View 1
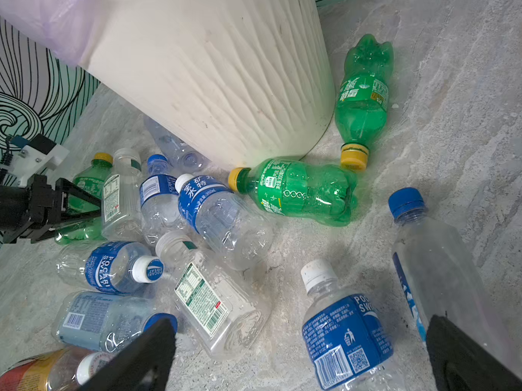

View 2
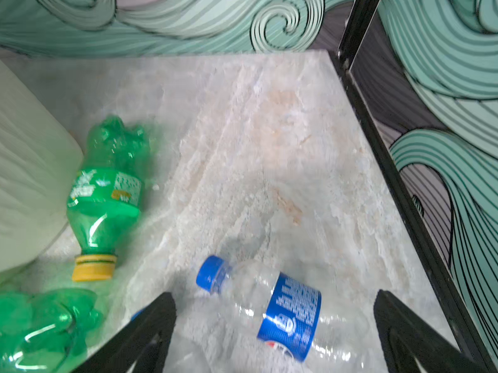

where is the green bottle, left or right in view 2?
Left
